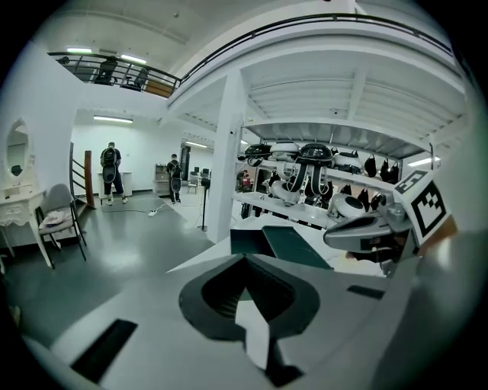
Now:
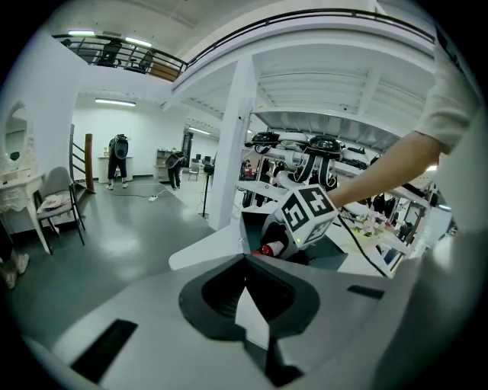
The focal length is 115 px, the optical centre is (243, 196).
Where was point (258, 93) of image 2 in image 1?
[250, 105]
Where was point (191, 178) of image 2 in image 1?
[190, 191]
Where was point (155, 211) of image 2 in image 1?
[155, 226]
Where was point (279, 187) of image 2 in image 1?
[274, 197]
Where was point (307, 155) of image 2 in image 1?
[299, 165]
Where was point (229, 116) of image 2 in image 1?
[222, 130]
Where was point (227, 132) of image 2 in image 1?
[220, 146]
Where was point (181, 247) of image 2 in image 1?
[181, 261]
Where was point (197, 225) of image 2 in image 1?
[197, 238]
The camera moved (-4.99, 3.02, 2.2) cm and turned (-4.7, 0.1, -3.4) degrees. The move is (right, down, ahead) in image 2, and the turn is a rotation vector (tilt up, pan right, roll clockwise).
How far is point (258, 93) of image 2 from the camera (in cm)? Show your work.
Match in image 1: (250, 105)
Lens distortion: too large to triangulate
Depth: about 186.0 cm
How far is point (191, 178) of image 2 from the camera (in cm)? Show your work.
Match in image 1: (190, 191)
Lens distortion: small
Corrected for the turn = (190, 191) rotated by (4.7, -0.1, 3.4) degrees = (190, 178)
Disparity in x = 190 - 191 = -1 px, too small to triangulate
Depth: about 520.7 cm
